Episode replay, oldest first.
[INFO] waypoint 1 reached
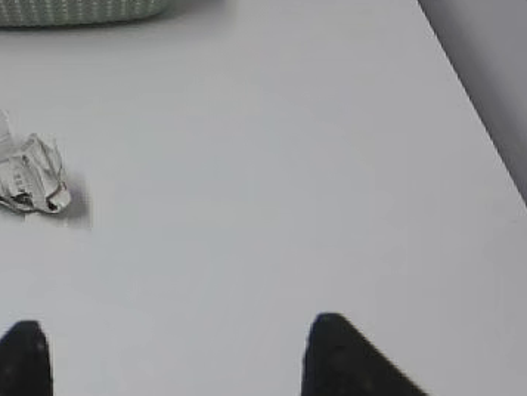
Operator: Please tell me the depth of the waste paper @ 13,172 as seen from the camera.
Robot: 40.7 cm
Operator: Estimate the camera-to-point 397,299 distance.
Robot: 40.6 cm
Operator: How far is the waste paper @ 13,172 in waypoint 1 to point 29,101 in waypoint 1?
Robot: 8.2 cm
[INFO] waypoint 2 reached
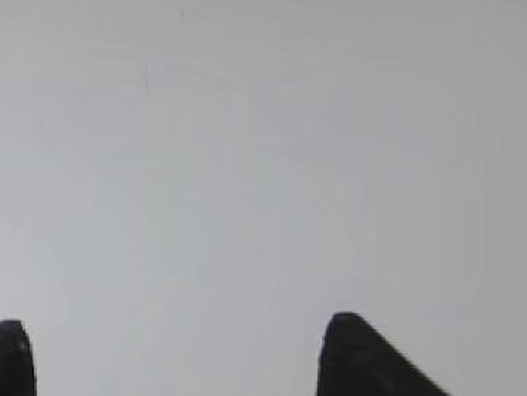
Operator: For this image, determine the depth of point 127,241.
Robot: 36.3 cm
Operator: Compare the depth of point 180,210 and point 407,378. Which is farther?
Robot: Point 180,210
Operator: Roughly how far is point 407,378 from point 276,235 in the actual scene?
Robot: 28.3 cm
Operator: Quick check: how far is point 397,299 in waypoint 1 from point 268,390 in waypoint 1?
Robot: 9.3 cm
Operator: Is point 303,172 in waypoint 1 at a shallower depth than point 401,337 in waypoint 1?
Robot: No
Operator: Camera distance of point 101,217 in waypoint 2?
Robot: 36.7 cm
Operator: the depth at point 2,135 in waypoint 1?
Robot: 42.9 cm
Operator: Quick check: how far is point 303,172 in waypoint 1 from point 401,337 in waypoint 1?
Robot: 12.2 cm
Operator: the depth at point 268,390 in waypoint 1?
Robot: 36.1 cm
